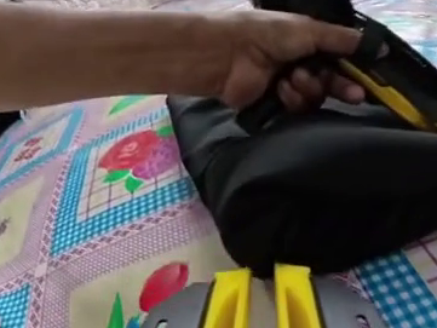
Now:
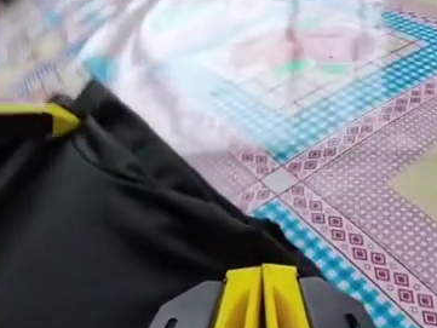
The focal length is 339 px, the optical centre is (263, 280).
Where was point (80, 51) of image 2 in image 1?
hidden
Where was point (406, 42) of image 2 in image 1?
out of view
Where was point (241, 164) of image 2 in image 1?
out of view
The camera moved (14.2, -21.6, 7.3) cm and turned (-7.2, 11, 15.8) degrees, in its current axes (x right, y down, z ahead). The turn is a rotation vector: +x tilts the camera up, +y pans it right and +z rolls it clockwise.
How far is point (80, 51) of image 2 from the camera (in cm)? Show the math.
In image 1: hidden, so can't triangulate
Depth by eye ≈ 44.1 cm
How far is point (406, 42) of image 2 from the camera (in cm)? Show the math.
In image 1: out of view, so can't triangulate
Depth by eye ≈ 28.1 cm
